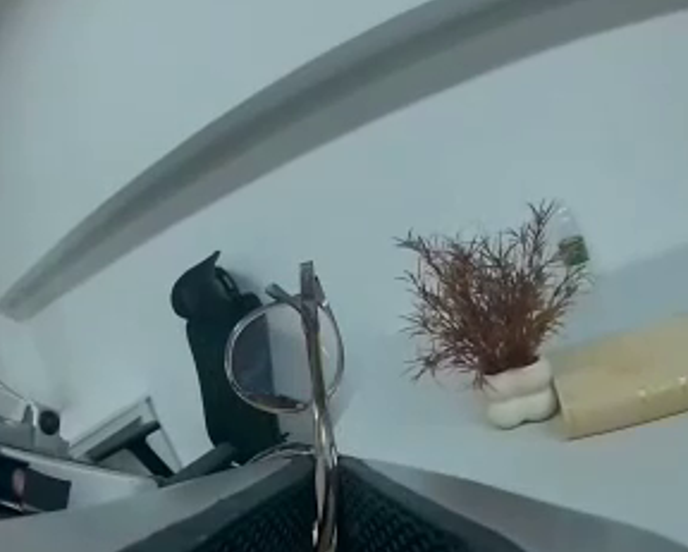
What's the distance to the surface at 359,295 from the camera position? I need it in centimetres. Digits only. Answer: 103.5
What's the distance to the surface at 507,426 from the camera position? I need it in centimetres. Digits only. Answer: 42.4
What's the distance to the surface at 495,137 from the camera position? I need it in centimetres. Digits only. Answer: 83.7
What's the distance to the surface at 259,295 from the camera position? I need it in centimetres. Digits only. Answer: 114.5
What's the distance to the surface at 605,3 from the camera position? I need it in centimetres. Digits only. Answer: 67.5
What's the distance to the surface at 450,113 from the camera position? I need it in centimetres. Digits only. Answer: 86.1
